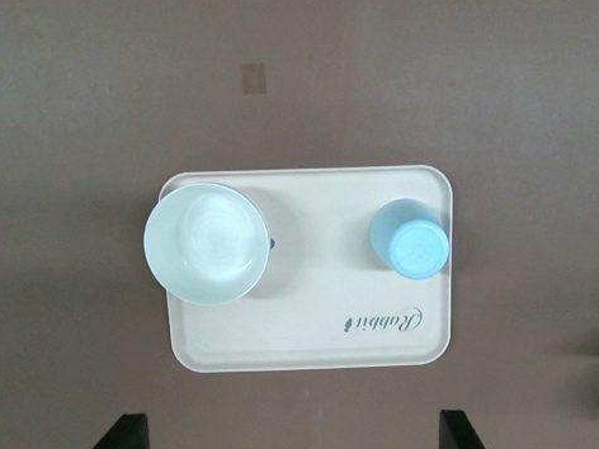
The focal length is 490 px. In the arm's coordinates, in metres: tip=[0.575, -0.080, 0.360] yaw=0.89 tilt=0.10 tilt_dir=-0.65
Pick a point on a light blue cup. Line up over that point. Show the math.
Light blue cup: pixel (406, 232)
Spot straight below the gripper: (317, 230)
Gap right in the image ≈ 0.082 m
Gap up in the image ≈ 0.012 m
Image right, in the arm's axes = (cos(yaw), sin(yaw)) = (cos(0.89), sin(0.89)) = (0.629, 0.777)
Image up, in the arm's axes = (-sin(yaw), cos(yaw)) = (-0.777, 0.629)
Move = gap right * image right + gap up * image up = 0.082 * (0.629, 0.777) + 0.012 * (-0.777, 0.629) = (0.042, 0.071) m
New position = tip + move = (0.575, -0.080) + (0.042, 0.071) = (0.617, -0.009) m
Distance to move = sqrt(0.042^2 + 0.071^2) = 0.082 m
Lined up to begin with (within 0.02 m)? 0.082 >= 0.02, so no
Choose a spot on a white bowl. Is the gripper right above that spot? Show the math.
White bowl: pixel (206, 236)
Spot straight below the gripper: (317, 230)
Gap right in the image ≈ -0.114 m
Gap up in the image ≈ -0.001 m
Image right, in the arm's axes = (cos(yaw), sin(yaw)) = (cos(0.89), sin(0.89)) = (0.629, 0.777)
Image up, in the arm's axes = (-sin(yaw), cos(yaw)) = (-0.777, 0.629)
Move = gap right * image right + gap up * image up = -0.114 * (0.629, 0.777) + (-0.001) * (-0.777, 0.629) = (-0.071, -0.089) m
New position = tip + move = (0.575, -0.080) + (-0.071, -0.089) = (0.504, -0.169) m
Distance to move = sqrt((-0.071)^2 + (-0.089)^2) = 0.114 m
Lined up (within 0.02 m)? 0.114 >= 0.02, so no
